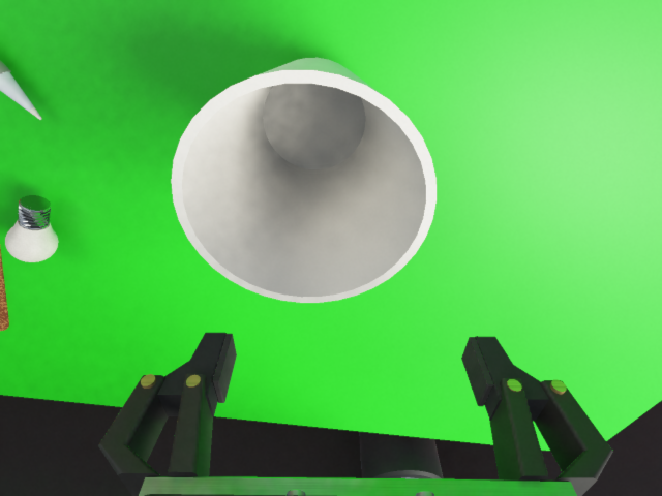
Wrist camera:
Estimate the real-world distance between the bulb at [32, 231] and the cup at [304, 184]. Answer in a sentence. The segment joining the bulb at [32, 231] and the cup at [304, 184] has a length of 15.2 centimetres.
Ranking point [581, 358] and the bulb at [32, 231] by distance from the camera, which comes out farther? Answer in a sentence. Given point [581, 358] and the bulb at [32, 231], the farther one from the lens is point [581, 358].
What distance separates point [655, 150] from the camera? Answer in a sentence. The depth at point [655, 150] is 19.3 centimetres.
